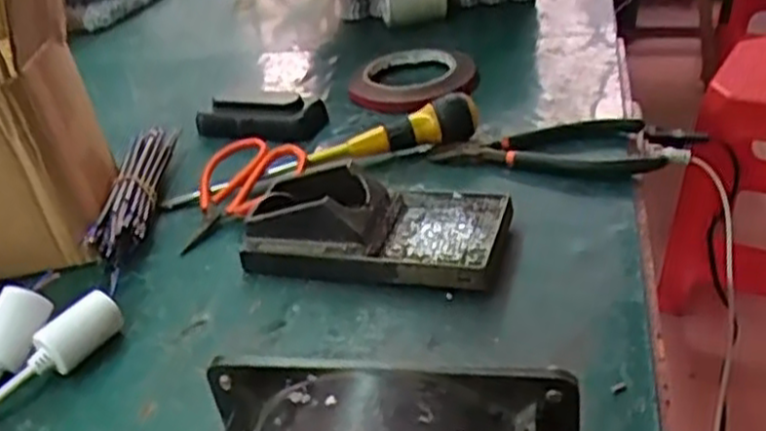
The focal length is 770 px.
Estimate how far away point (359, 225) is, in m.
0.456
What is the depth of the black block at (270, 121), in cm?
64.1
